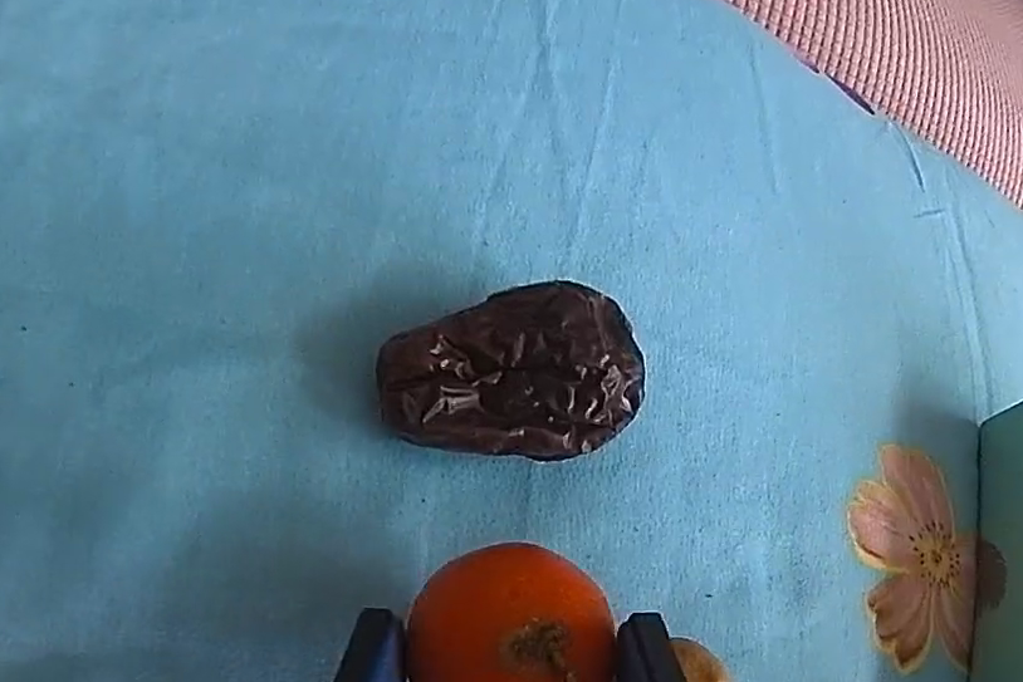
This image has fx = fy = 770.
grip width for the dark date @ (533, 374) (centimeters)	3.3
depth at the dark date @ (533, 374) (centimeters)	15.2
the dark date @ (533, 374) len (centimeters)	5.4
